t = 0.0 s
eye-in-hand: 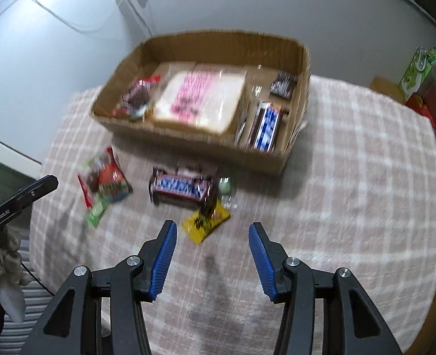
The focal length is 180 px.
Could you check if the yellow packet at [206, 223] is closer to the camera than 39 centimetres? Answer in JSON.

{"estimate": true}

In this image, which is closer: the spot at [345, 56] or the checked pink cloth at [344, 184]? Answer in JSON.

{"estimate": "checked pink cloth at [344, 184]"}

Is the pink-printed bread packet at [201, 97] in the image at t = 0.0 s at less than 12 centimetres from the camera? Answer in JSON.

{"estimate": false}

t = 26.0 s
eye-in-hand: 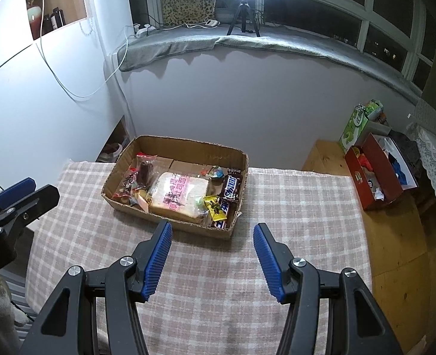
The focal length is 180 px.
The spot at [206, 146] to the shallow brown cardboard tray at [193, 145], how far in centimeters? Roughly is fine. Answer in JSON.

{"estimate_cm": 3}

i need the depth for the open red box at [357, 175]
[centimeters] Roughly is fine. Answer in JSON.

{"estimate_cm": 65}

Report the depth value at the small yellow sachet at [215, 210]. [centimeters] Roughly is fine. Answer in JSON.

{"estimate_cm": 31}

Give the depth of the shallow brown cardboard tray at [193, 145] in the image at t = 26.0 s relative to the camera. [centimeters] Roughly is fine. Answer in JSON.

{"estimate_cm": 38}

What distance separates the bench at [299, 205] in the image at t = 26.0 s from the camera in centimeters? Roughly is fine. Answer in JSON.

{"estimate_cm": 35}

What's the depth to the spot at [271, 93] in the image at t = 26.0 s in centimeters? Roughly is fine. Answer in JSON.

{"estimate_cm": 67}

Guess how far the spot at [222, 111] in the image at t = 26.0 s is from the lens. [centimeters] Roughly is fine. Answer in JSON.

{"estimate_cm": 77}

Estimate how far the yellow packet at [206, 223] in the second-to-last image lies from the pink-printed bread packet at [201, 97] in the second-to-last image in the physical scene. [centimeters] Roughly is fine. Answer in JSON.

{"estimate_cm": 13}

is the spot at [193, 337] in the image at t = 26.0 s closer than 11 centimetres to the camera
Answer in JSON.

{"estimate": false}

